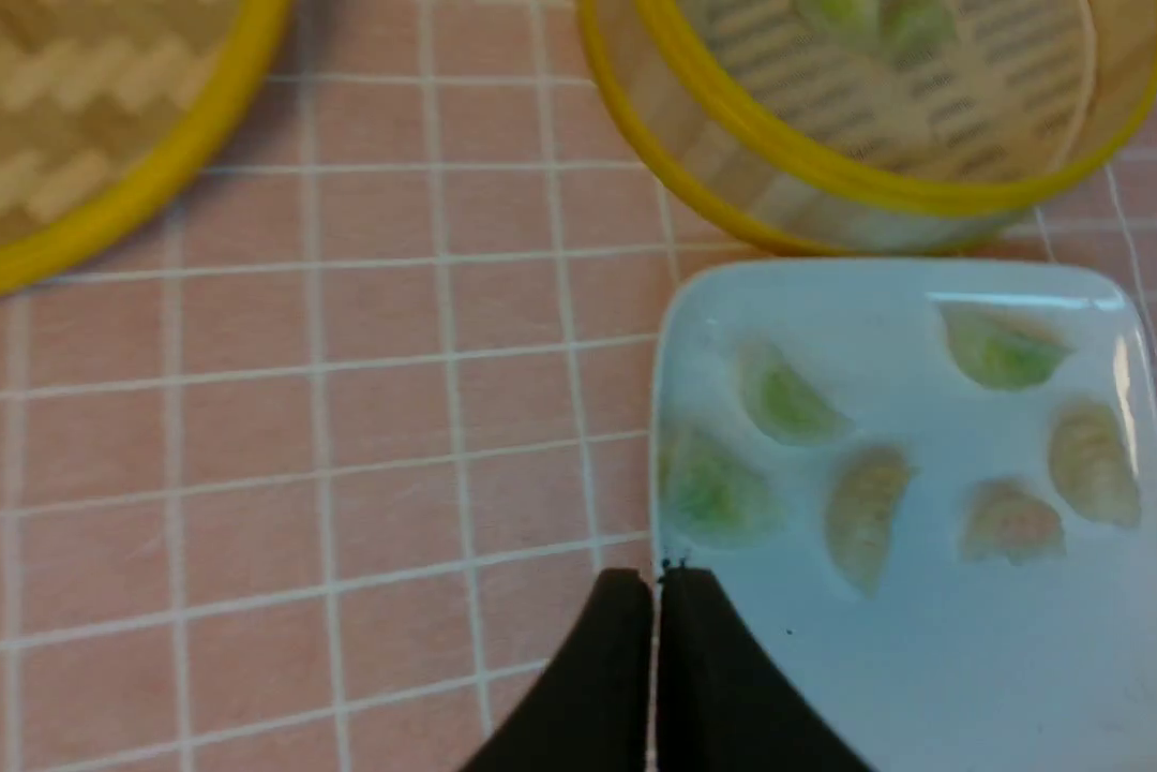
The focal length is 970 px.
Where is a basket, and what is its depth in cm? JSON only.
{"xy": [805, 193], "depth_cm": 37.1}
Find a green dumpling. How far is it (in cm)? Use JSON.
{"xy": [714, 494], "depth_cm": 35.7}
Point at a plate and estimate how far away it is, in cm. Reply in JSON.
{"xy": [965, 666], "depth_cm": 39.6}
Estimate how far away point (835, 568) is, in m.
0.39
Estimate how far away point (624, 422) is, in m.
0.39
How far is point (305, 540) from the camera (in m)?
0.34
